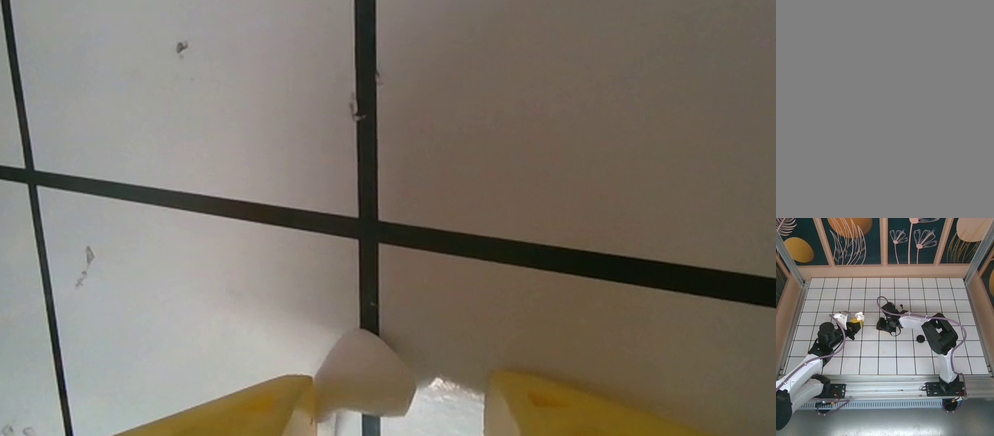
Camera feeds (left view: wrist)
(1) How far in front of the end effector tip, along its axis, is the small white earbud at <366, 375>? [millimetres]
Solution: Approx. 7 millimetres
